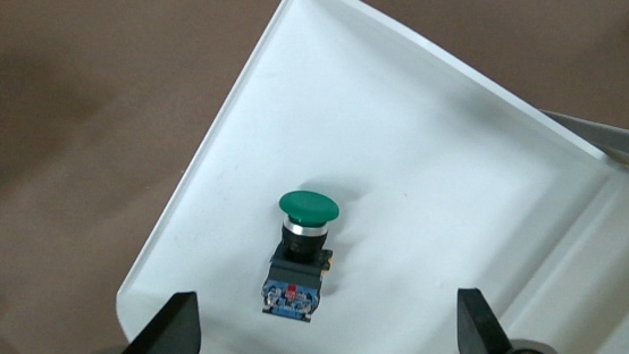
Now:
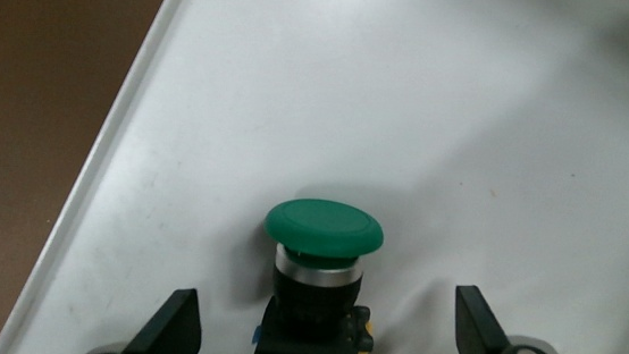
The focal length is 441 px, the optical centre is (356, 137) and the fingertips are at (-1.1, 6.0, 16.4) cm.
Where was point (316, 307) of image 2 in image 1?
[302, 245]
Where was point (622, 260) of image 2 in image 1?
[484, 232]
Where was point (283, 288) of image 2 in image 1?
[286, 235]
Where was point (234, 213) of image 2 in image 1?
[263, 192]
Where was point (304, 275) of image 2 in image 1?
[297, 229]
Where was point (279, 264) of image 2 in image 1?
[285, 223]
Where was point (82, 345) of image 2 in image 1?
[180, 258]
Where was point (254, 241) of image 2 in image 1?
[273, 210]
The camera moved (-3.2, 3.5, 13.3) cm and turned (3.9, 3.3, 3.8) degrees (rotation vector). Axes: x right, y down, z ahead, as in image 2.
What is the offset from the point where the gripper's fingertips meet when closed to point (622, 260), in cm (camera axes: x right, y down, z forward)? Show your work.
In image 1: (484, 232)
Lens distortion: small
Without the rotation = (484, 232) rotated by (-3.9, -3.3, -3.8) degrees = (466, 254)
Parallax in x = 466 - 622 = -156 px
Pixels from centre = 466 - 356 = 110 px
Depth = (focal length × move right - pixels from centre × move ahead) / parallax = (441 × (-3.2) - 110 × 13.3) / (-156) = (-1411.2 - 1463) / (-156) = -2874.2 / (-156) = 18.4 cm
Right of the camera = (x - centre x) × depth / focal length = (622 - 356) × 18.4 / 441 = 11.1 cm
Down from the camera = (y - centre y) × depth / focal length = (260 - 137) × 18.4 / 441 = 5.1 cm
From the fingertips = (right, down, depth) - fingertips = (11.1, 5.1, 18.4) - (-1.1, 6.0, 16.4) = (12.2, -0.9, 2.0) cm
Between the fingers? no
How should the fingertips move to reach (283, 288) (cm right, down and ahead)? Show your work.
In image 1: (286, 235)
Lens distortion: small, but the point shifts too little to triangulate reliably
Depth ≈ 15.1 cm
Right of the camera = (x - centre x) × depth / focal length = (283 - 356) × 15.1 / 441 = -2.5 cm
Down from the camera = (y - centre y) × depth / focal length = (288 - 137) × 15.1 / 441 = 5.2 cm
From the fingertips = (right, down, depth) - fingertips = (-2.5, 5.2, 15.1) - (-1.1, 6.0, 16.4) = (-1.4, -0.8, -1.3) cm
Between the fingers? yes
